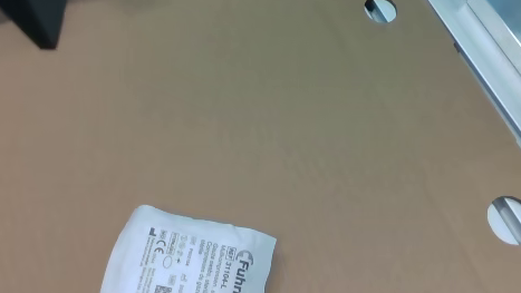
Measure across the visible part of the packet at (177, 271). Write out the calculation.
Physical size ≈ 8.5 cm
Endpoints: (109, 256), (263, 291)
Apparent size = √((263 - 109)² + (291 - 256)²) = 158 px
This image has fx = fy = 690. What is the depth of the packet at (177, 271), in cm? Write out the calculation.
Depth = focal length · physical size / apparent size = 690 · 8.5 / 158 = 37.1 cm
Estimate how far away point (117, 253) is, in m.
0.369
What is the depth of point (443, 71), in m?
0.492
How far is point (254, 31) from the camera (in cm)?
48.9
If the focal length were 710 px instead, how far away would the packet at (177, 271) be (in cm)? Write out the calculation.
Depth = focal length · physical size / apparent size = 710 · 8.5 / 158 = 38.2 cm
